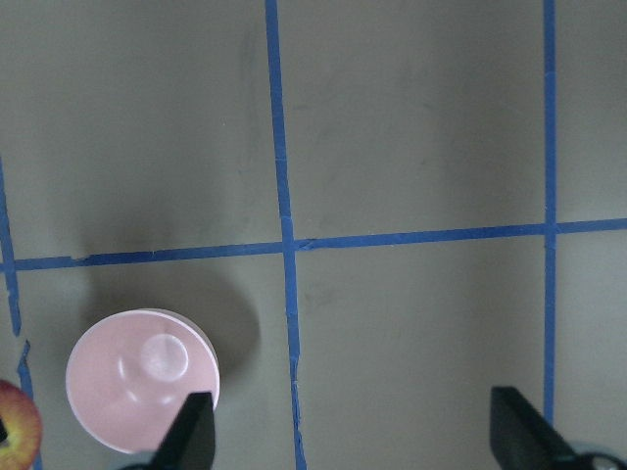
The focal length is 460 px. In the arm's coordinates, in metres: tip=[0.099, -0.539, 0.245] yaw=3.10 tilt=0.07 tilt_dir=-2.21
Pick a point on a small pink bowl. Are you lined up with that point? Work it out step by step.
Small pink bowl: at (135, 364)
Where the gripper would land: (320, 288)
Gap right in the image ≈ -0.168 m
Gap up in the image ≈ -0.066 m
Image right, in the arm's axes = (cos(yaw), sin(yaw)) = (cos(3.10), sin(3.10)) = (-0.999, 0.042)
Image up, in the arm's axes = (-sin(yaw), cos(yaw)) = (-0.042, -0.999)
Move = gap right * image right + gap up * image up = -0.168 * (-0.999, 0.042) + (-0.066) * (-0.042, -0.999) = (0.171, 0.059) m
Goal = tip + move = (0.099, -0.539) + (0.171, 0.059) = (0.270, -0.480) m
Distance to move = sqrt(0.171^2 + 0.059^2) = 0.181 m
Lined up (within 0.02 m)? 0.181 >= 0.02, so no
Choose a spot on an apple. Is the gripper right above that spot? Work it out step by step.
Apple: at (21, 420)
Where the gripper would land: (320, 288)
Gap right in the image ≈ -0.218 m
Gap up in the image ≈ -0.075 m
Image right, in the arm's axes = (cos(yaw), sin(yaw)) = (cos(3.10), sin(3.10)) = (-0.999, 0.042)
Image up, in the arm's axes = (-sin(yaw), cos(yaw)) = (-0.042, -0.999)
Move = gap right * image right + gap up * image up = -0.218 * (-0.999, 0.042) + (-0.075) * (-0.042, -0.999) = (0.221, 0.066) m
Goal = tip + move = (0.099, -0.539) + (0.221, 0.066) = (0.320, -0.473) m
Distance to move = sqrt(0.221^2 + 0.066^2) = 0.231 m
Lined up (within 0.02 m)? 0.231 >= 0.02, so no
